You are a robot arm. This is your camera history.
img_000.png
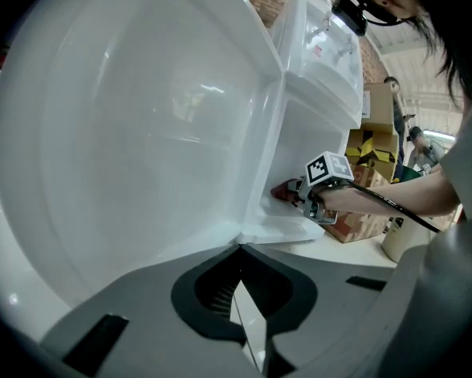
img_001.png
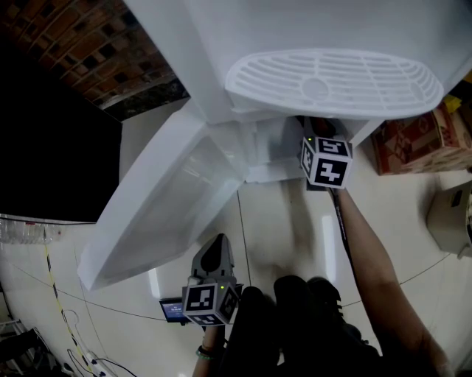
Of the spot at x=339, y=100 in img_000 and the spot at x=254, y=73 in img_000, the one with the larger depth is the spot at x=339, y=100 in img_000.
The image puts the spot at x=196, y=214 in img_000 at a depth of 7.2 inches.
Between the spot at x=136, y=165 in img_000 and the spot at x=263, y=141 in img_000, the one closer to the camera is the spot at x=136, y=165 in img_000.
